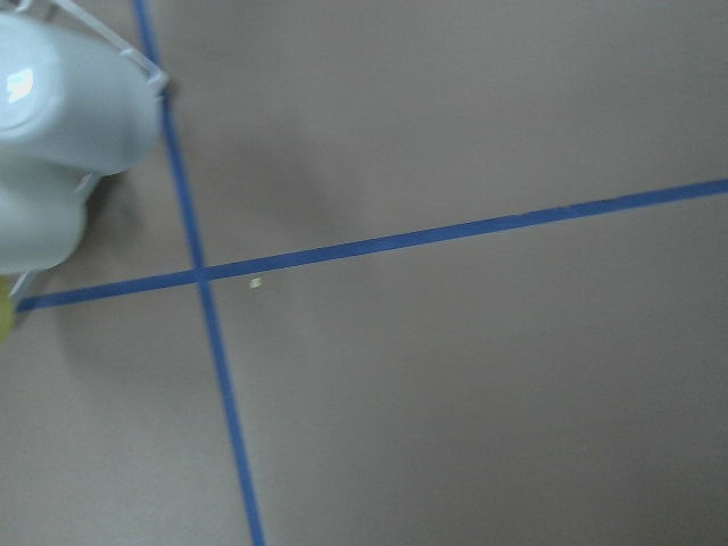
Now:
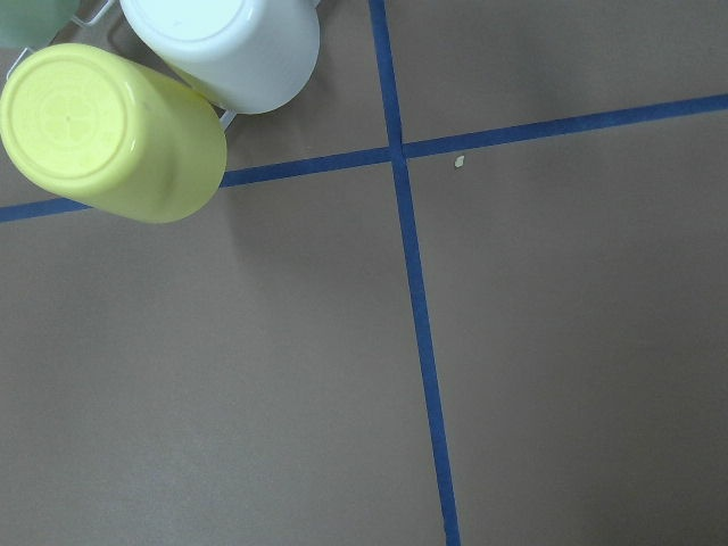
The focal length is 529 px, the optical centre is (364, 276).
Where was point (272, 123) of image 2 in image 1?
[89, 250]
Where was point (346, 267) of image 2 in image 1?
[161, 376]
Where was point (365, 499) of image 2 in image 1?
out of view
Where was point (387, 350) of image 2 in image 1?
[202, 447]
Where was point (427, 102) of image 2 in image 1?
[224, 231]
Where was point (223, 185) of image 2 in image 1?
[49, 305]
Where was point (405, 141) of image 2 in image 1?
[207, 265]
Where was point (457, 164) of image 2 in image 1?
[254, 284]
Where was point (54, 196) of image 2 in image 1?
out of view
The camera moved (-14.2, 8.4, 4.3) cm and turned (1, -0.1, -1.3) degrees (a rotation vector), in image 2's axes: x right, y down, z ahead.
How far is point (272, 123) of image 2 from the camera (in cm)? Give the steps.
In image 1: (89, 250)
Lens distortion: small
With the camera's turn undone = (89, 250) rotated by (-1, 0.1, 1.3) degrees = (91, 253)
Shift in x = 91 - 272 = -181 px
Pixels from centre = 91 - 364 = -273 px
Depth = (focal length * move right - pixels from centre * move ahead) / shift = (529 * (-14.2) - (-273) * 4.3) / (-181) = (-7511.8 - (-1173.9)) / (-181) = -6337.9 / (-181) = 35.0 cm
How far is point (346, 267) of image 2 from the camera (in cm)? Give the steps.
In image 1: (161, 376)
Lens distortion: small
With the camera's turn undone = (161, 376) rotated by (-1, 0.1, 1.3) degrees = (159, 381)
Shift in x = 159 - 346 = -187 px
Pixels from centre = 159 - 364 = -205 px
Depth = (focal length * move right - pixels from centre * move ahead) / shift = (529 * (-14.2) - (-205) * 4.3) / (-187) = (-7511.8 - (-881.5)) / (-187) = -6630.3 / (-187) = 35.5 cm
